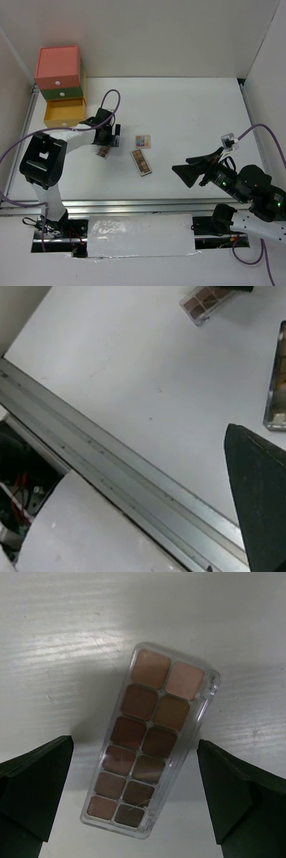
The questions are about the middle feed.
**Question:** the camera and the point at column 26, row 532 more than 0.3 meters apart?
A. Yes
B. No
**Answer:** A

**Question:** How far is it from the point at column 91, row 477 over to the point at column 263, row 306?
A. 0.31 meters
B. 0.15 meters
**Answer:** A

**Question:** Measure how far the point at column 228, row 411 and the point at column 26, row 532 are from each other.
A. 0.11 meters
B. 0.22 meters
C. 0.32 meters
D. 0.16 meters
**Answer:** C

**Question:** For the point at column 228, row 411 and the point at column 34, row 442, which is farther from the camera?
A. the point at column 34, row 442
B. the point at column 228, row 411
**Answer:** A

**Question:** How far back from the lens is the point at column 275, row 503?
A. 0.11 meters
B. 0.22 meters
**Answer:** A

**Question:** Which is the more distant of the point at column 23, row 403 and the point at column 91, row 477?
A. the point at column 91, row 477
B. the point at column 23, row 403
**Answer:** B

